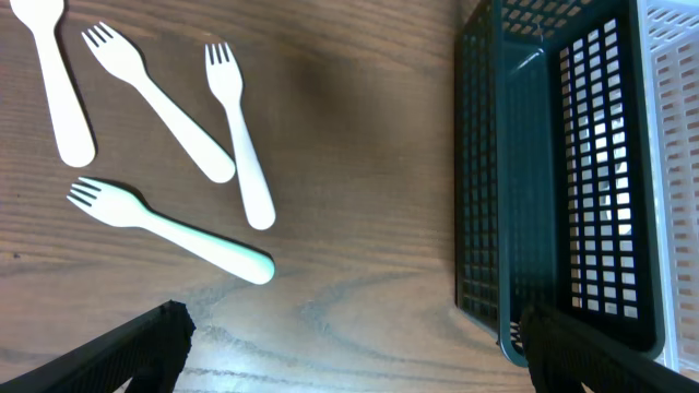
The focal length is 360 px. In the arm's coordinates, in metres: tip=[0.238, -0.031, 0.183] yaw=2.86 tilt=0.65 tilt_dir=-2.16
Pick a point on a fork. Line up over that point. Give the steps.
Fork: at (105, 201)
Going straight down, the gripper lands at: (297, 277)
Error right in the image ≈ -0.140 m
Error up in the image ≈ 0.054 m
Image right, in the arm's axes = (cos(yaw), sin(yaw)) = (cos(2.86), sin(2.86)) = (-0.961, 0.278)
Image up, in the arm's axes = (-sin(yaw), cos(yaw)) = (-0.278, -0.961)
Move = error right × image right + error up × image up = -0.140 × (-0.961, 0.278) + 0.054 × (-0.278, -0.961) = (0.120, -0.091) m
New position = tip + move = (0.238, -0.031) + (0.120, -0.091) = (0.358, -0.122) m
Distance to move = √(0.120² + (-0.091)²) = 0.151 m
Lined up before moving (within 0.02 m)? 0.151 ≥ 0.02, so no
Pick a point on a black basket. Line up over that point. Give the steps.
Black basket: at (557, 247)
Going straight down, the gripper lands at: (297, 277)
Error right in the image ≈ 0.236 m
Error up in the image ≈ 0.026 m
Image right, in the arm's axes = (cos(yaw), sin(yaw)) = (cos(2.86), sin(2.86)) = (-0.961, 0.278)
Image up, in the arm's axes = (-sin(yaw), cos(yaw)) = (-0.278, -0.961)
Move = error right × image right + error up × image up = 0.236 × (-0.961, 0.278) + 0.026 × (-0.278, -0.961) = (-0.234, 0.041) m
New position = tip + move = (0.238, -0.031) + (-0.234, 0.041) = (0.004, 0.010) m
Distance to move = √((-0.234)² + 0.041²) = 0.238 m
Lined up before moving (within 0.02 m)? 0.238 ≥ 0.02, so no
